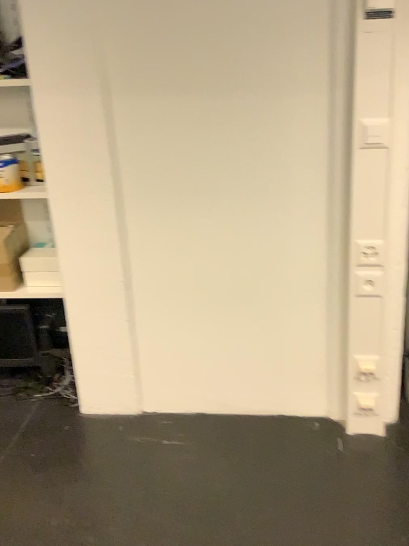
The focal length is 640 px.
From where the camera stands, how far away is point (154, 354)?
2.43 m

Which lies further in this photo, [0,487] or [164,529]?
[0,487]

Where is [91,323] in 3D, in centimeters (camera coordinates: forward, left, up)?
(239, 42, -19)

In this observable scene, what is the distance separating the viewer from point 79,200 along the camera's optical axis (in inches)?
86.4

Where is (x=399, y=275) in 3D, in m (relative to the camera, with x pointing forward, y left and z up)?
(2.05, -0.63, -0.01)

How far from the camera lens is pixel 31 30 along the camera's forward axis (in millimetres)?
1996

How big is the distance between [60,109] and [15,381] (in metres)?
1.26

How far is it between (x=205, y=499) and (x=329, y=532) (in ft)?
1.32

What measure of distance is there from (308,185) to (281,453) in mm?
939

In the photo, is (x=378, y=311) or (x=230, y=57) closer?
(x=230, y=57)

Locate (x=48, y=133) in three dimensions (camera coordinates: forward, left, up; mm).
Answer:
(2123, 515, 462)

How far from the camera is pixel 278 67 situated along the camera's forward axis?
194 cm

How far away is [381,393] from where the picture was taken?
2315 mm

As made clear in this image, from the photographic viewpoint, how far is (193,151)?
6.86 ft

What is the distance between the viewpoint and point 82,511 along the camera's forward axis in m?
2.08

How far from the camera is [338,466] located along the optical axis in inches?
86.2

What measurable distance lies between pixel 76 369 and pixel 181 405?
0.43m

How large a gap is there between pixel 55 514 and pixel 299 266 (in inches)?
43.9

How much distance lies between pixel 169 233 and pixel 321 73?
74 cm

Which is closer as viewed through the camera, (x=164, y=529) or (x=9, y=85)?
(x=164, y=529)

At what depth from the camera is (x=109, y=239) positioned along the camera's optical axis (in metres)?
2.24
